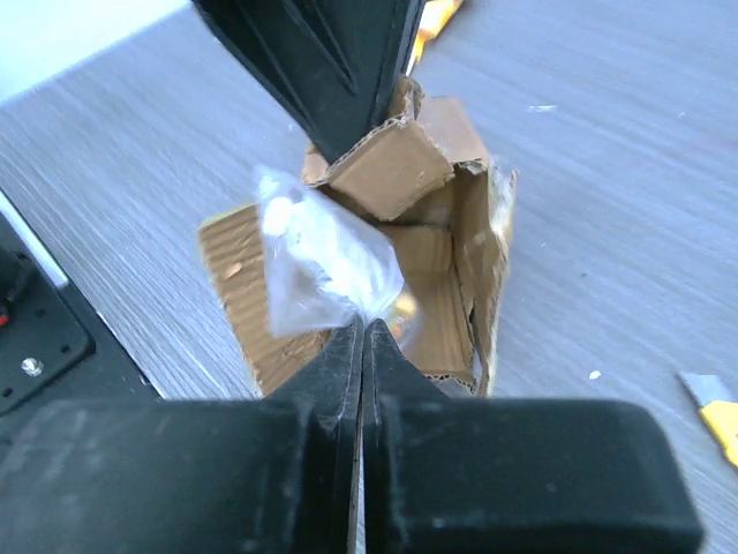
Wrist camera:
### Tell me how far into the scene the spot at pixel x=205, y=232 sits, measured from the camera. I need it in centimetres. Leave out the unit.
16.6

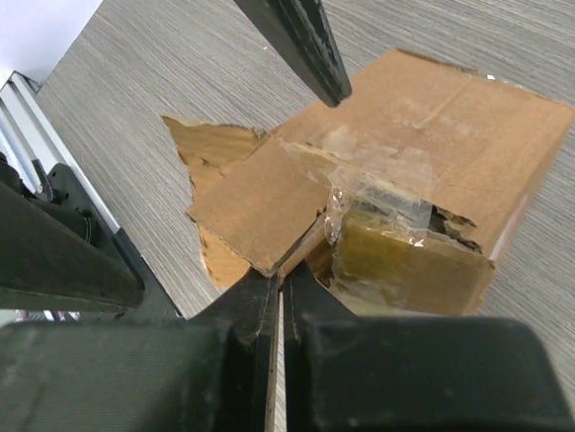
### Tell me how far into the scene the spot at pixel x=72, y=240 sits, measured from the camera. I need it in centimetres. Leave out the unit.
12.1

